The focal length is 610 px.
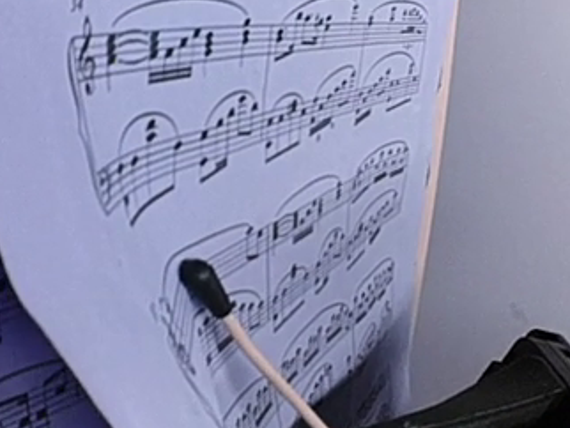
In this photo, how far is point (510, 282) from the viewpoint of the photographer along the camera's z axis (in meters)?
0.64

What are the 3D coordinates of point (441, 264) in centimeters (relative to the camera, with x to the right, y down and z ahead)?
(17.6, 5.8, 66.8)

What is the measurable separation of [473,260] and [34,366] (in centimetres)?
61.4

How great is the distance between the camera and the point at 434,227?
2.174 feet

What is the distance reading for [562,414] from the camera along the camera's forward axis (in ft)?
0.56

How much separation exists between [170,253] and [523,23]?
57.9cm

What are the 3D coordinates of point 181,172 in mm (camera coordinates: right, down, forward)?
(-17, -7, 100)

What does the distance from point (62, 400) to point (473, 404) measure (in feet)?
0.38

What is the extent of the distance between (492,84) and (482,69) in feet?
0.06

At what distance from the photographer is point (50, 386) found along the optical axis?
0.321 ft

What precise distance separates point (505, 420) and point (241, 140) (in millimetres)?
116

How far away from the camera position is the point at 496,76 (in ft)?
1.97

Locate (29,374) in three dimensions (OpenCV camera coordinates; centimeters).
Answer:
(-4.2, 2.7, 9.3)

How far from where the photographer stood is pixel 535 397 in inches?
6.61

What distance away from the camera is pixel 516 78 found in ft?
1.94

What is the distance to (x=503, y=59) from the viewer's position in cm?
59.2

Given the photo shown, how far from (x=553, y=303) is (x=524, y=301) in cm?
3.2

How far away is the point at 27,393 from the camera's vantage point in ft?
0.31
